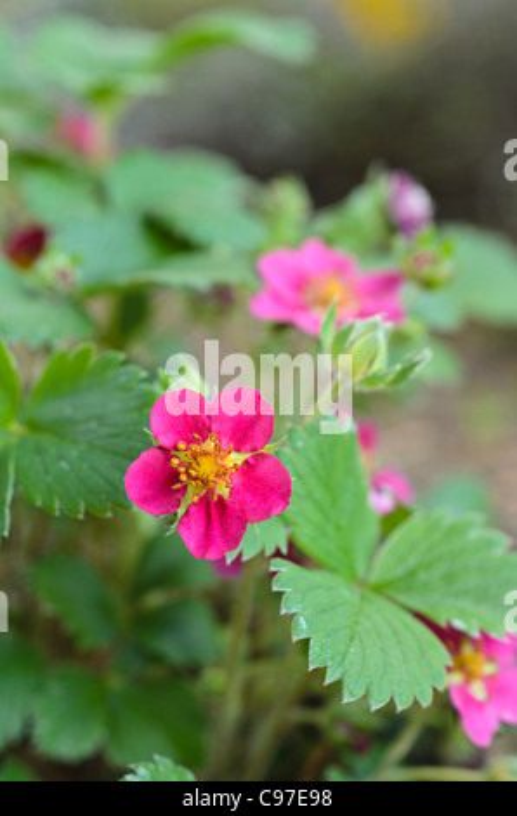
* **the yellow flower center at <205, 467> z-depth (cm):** 26.2
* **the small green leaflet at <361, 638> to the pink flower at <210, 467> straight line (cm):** 4.6
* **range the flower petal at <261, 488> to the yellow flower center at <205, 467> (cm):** 1.1
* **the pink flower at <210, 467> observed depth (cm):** 26.3
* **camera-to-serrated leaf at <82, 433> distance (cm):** 28.9
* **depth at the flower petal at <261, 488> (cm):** 26.1
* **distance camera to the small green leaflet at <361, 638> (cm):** 27.1
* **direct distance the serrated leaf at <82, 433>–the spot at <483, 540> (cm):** 9.1
